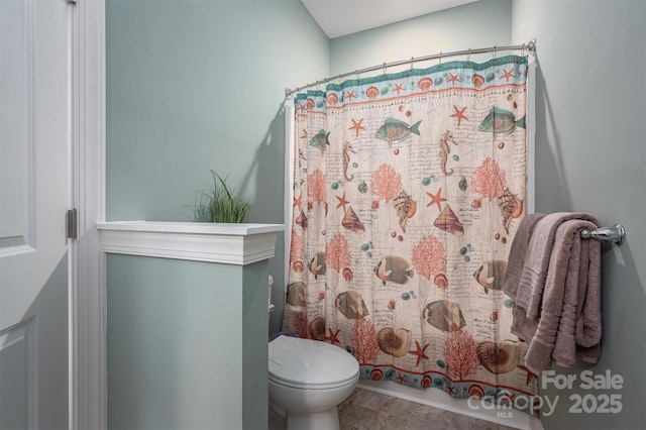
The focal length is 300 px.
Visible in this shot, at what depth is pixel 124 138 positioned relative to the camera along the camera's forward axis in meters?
1.11

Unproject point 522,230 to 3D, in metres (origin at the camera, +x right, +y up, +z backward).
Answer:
(0.84, -0.07, -1.27)

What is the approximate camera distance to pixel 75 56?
96 centimetres

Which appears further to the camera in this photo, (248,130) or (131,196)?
(248,130)

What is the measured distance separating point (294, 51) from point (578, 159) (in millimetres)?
1906

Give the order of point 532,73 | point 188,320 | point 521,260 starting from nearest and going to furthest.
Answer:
point 188,320 < point 521,260 < point 532,73

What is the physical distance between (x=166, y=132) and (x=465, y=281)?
167 cm

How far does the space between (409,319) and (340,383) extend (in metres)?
0.65

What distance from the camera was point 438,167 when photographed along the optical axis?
169 cm

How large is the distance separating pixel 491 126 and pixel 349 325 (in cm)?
142

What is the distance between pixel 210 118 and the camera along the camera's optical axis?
1519mm

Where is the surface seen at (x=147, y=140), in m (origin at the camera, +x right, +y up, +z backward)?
(-0.70, 0.30, -1.20)

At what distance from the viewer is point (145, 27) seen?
3.93 feet

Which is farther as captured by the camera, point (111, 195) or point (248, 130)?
point (248, 130)

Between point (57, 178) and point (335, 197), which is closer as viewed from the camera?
point (57, 178)

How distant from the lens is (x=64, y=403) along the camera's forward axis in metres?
0.95

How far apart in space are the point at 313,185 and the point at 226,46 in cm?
92

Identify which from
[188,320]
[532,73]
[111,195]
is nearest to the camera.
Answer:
[188,320]

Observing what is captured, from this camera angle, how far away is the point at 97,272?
1.00 metres

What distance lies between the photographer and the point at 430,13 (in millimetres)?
2469

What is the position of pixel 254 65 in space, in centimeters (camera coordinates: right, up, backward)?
(-41, 91, -183)

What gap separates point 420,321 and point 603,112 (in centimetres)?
129

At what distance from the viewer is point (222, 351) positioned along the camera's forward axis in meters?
0.81
